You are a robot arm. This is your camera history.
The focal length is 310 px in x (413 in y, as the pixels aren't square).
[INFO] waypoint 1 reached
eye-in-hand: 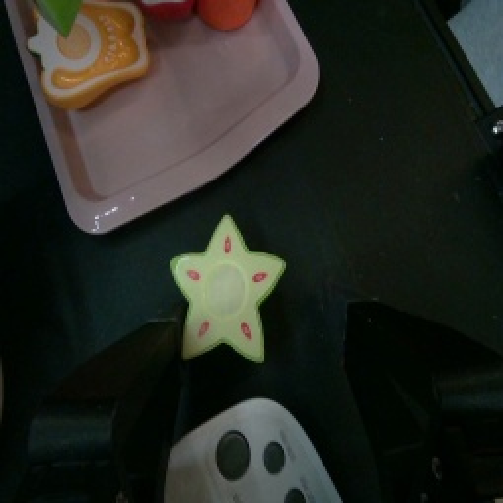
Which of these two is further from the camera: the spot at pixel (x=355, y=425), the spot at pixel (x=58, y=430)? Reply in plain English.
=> Between the spot at pixel (x=355, y=425) and the spot at pixel (x=58, y=430), the object deeper in the scene is the spot at pixel (x=355, y=425).
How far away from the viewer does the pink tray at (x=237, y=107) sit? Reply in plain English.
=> The depth of the pink tray at (x=237, y=107) is 0.185 meters.
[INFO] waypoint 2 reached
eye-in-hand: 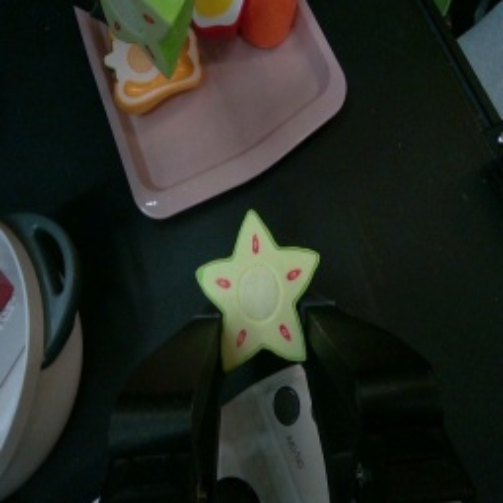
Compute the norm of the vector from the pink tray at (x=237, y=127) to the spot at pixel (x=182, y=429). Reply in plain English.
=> The Euclidean distance from the pink tray at (x=237, y=127) to the spot at pixel (x=182, y=429) measures 0.172 meters.
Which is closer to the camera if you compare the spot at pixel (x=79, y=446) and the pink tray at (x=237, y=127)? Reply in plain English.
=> Between the spot at pixel (x=79, y=446) and the pink tray at (x=237, y=127), the one that comes first in depth is the spot at pixel (x=79, y=446).
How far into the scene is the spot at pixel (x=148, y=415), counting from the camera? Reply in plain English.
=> Measured from the camera, the spot at pixel (x=148, y=415) is 0.070 meters away.
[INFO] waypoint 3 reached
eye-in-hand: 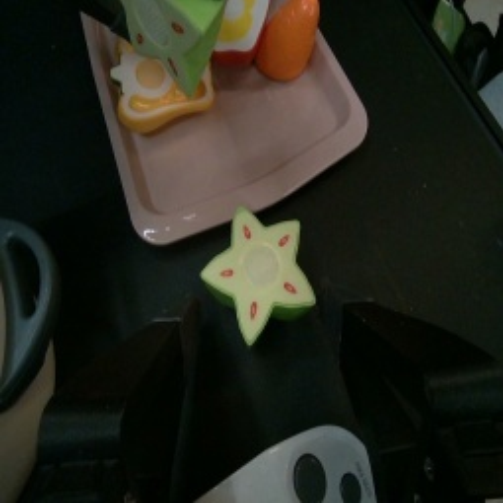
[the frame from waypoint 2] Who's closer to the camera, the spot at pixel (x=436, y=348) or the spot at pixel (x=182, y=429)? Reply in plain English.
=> Of the two, the spot at pixel (x=436, y=348) and the spot at pixel (x=182, y=429), the one nearest the camera is the spot at pixel (x=182, y=429).
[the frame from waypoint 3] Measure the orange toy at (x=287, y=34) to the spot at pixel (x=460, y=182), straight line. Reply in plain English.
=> A string stretched from the orange toy at (x=287, y=34) to the spot at pixel (x=460, y=182) would measure 0.130 meters.
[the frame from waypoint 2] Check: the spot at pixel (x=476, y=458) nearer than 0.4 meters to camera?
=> yep
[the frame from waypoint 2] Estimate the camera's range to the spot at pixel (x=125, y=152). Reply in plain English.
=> The spot at pixel (x=125, y=152) is at a depth of 0.202 meters.
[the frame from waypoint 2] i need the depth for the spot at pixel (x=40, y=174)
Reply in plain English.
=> The distance from the camera to the spot at pixel (x=40, y=174) comes out to 0.213 meters.
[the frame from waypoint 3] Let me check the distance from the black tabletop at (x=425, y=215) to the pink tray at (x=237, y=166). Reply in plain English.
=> The pink tray at (x=237, y=166) lies at a distance from the black tabletop at (x=425, y=215) of about 0.116 meters.
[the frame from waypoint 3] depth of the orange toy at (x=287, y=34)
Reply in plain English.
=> Seen from the camera, the orange toy at (x=287, y=34) lies at a depth of 0.196 meters.
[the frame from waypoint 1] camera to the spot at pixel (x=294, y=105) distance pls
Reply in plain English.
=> The depth of the spot at pixel (x=294, y=105) is 0.178 meters.
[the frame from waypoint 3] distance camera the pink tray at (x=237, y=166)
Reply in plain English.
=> The camera is separated from the pink tray at (x=237, y=166) by 0.194 meters.
